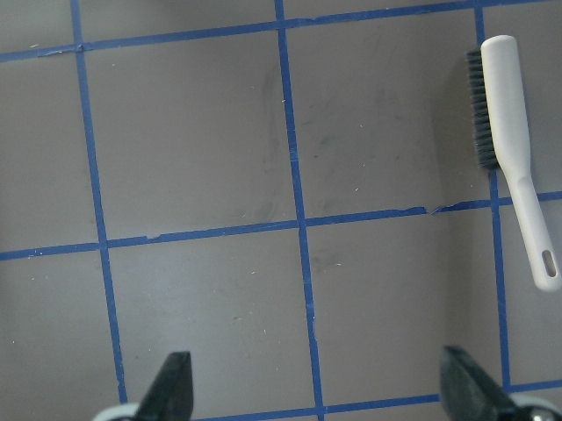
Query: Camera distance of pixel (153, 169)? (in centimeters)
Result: 49.3
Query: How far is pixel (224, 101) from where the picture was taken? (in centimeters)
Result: 48.8
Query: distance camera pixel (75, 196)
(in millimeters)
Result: 495
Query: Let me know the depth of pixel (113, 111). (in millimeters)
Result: 488
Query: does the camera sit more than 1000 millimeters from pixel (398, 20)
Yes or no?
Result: no
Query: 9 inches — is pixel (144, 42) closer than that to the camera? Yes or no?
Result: no
